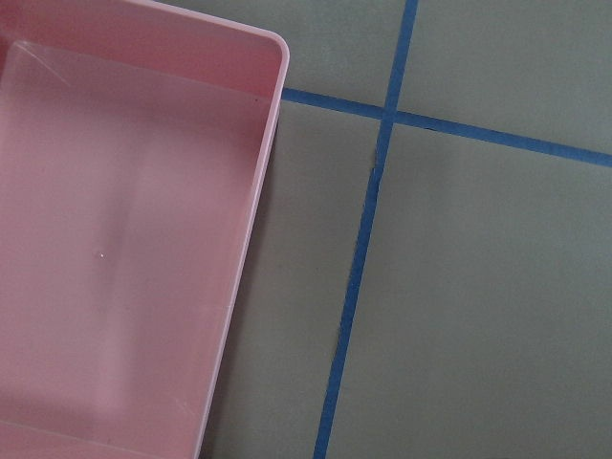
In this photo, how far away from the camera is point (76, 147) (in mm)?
359

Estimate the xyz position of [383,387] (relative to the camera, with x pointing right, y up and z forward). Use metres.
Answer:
(0.063, -0.132, 0.365)

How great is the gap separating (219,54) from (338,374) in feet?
0.86

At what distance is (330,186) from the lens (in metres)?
0.36

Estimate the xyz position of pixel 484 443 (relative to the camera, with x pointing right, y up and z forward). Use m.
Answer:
(0.147, -0.179, 0.366)

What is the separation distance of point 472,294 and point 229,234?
20.6 cm

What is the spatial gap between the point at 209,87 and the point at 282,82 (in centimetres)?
12.5

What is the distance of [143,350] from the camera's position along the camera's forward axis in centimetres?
36.0

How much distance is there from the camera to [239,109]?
1.184ft

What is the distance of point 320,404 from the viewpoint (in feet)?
1.19

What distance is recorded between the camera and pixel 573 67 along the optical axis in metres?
0.37

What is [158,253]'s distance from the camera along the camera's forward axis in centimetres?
36.0

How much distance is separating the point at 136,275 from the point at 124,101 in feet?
0.47

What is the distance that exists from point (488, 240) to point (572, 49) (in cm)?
17.6

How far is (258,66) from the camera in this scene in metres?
0.30

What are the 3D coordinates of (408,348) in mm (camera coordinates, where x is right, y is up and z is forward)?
(84, -100, 365)

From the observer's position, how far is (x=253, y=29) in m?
0.26

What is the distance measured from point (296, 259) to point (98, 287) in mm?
163
